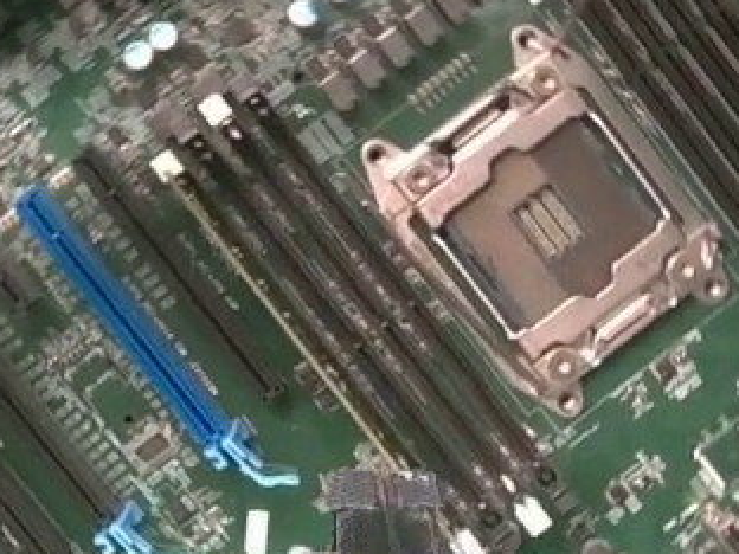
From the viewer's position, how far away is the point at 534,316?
283 mm

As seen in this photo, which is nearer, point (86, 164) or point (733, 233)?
point (86, 164)

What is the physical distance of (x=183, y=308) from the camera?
278 mm

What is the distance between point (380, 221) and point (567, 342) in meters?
0.066

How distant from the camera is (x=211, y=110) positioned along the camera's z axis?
0.835ft

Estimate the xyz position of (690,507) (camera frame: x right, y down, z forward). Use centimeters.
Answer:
(9.9, 7.1, 29.7)

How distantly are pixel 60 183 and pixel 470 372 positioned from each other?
0.134m

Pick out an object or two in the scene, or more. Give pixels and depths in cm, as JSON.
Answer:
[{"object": "empty processor socket", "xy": [545, 230], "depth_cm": 28.3}, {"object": "motherboard", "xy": [711, 420], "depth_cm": 29.5}, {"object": "ram", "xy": [332, 332], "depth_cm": 28.1}]

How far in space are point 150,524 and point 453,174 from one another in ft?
0.459

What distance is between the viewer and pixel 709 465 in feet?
0.971

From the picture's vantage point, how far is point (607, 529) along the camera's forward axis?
29.6cm

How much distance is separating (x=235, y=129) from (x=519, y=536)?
146mm

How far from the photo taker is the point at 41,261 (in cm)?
27.5

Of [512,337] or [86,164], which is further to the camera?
[512,337]

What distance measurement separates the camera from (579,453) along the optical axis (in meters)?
0.292

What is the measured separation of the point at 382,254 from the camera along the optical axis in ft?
0.907

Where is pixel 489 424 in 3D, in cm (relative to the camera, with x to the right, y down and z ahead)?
(3.6, 4.4, 28.7)
